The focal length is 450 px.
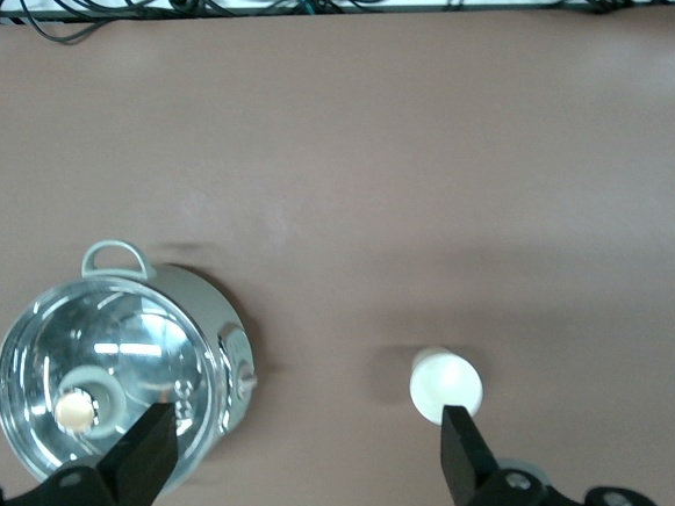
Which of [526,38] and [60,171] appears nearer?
[526,38]

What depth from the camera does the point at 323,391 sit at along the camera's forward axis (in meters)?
0.584

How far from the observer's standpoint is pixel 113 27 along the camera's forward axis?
0.586 m

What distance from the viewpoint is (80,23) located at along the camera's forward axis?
0.590 m

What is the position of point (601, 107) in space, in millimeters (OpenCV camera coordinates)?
(324, -179, 551)

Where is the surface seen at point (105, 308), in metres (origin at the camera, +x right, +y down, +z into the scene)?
(-0.282, 0.067, 0.543)

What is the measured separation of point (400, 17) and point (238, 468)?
24.39 inches

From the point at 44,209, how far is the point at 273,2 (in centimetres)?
40.6

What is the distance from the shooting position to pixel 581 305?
1.838 ft

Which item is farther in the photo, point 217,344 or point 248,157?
point 248,157

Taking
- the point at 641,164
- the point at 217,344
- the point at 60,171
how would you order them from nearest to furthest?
1. the point at 217,344
2. the point at 641,164
3. the point at 60,171

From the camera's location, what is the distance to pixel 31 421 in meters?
0.483

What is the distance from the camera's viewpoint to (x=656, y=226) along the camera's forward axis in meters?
0.552

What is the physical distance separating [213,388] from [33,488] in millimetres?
376

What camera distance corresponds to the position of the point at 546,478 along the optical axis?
22.39 inches

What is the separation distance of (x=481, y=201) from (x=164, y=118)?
42.1 cm

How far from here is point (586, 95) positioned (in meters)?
0.552
